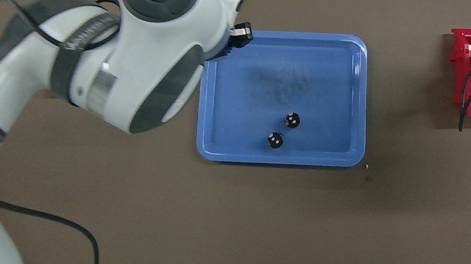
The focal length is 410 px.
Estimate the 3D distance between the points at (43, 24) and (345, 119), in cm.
60.0
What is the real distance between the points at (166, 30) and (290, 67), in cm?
51.1
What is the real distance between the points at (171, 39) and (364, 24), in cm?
57.1
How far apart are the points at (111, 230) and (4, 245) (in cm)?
53.0
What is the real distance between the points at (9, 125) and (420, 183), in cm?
71.3
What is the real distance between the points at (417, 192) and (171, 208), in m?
0.497
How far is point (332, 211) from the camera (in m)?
0.827
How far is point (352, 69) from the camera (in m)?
0.844
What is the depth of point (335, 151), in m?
0.840
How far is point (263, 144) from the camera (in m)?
0.836
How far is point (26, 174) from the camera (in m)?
0.838
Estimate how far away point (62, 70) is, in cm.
36.1
